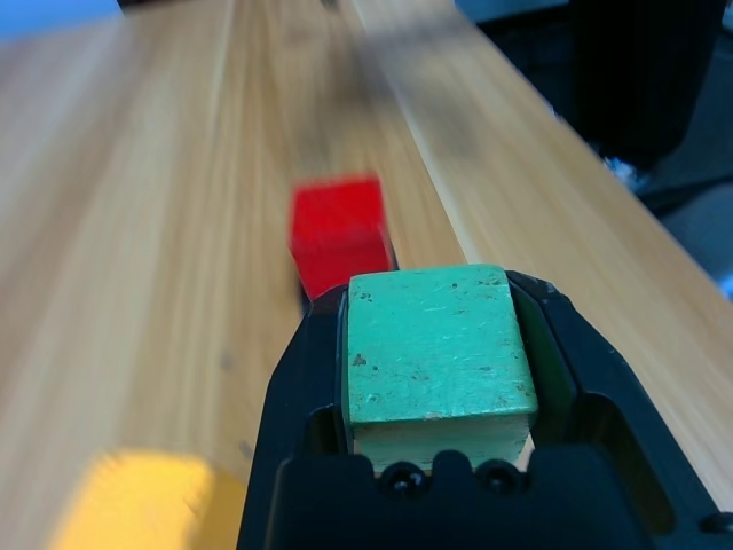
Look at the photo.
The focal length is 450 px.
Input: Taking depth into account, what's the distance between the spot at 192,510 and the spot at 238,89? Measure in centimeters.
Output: Straight line: 33.4 centimeters.
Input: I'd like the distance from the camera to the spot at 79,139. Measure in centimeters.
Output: It's about 35.0 centimeters away.
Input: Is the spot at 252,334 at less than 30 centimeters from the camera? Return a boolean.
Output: true
